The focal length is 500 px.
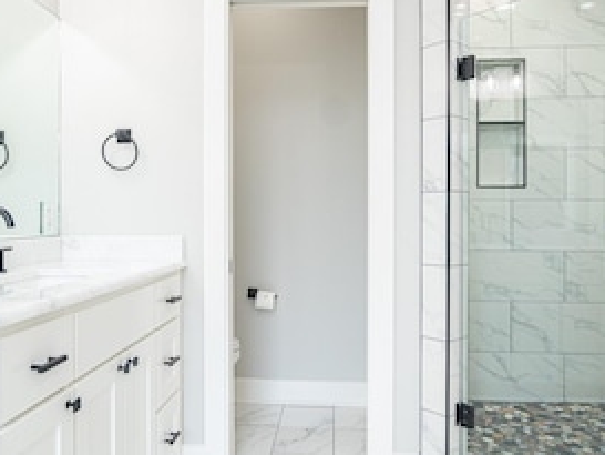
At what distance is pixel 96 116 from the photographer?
2138 mm

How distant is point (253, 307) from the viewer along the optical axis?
3.07 meters

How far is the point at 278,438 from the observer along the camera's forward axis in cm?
254

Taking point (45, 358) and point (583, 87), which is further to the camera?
point (583, 87)

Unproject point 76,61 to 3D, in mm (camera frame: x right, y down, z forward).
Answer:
(-964, -716, 2131)

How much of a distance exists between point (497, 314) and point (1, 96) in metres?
2.24

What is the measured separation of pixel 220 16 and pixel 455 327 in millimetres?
1592

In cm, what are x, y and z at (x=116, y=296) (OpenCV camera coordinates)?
(-54, 19, 147)

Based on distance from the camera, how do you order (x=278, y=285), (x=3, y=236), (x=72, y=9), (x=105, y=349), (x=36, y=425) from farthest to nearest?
(x=278, y=285) > (x=72, y=9) > (x=3, y=236) > (x=105, y=349) > (x=36, y=425)

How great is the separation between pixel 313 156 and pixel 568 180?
1.36 metres

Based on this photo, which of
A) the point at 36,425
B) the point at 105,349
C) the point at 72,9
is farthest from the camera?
the point at 72,9

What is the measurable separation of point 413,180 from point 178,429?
4.51 ft

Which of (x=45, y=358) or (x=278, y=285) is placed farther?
(x=278, y=285)

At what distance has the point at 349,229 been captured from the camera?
298 cm

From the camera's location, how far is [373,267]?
2087 mm

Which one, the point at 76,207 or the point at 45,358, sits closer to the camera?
the point at 45,358

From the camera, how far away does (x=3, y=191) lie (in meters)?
1.78

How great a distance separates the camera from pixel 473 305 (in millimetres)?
2126

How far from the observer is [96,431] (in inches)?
53.0

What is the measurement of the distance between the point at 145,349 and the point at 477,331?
1.36 meters

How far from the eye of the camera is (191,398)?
217 centimetres

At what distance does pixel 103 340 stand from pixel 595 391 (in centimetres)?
226

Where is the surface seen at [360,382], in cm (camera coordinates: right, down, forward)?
(34, 90, 300)
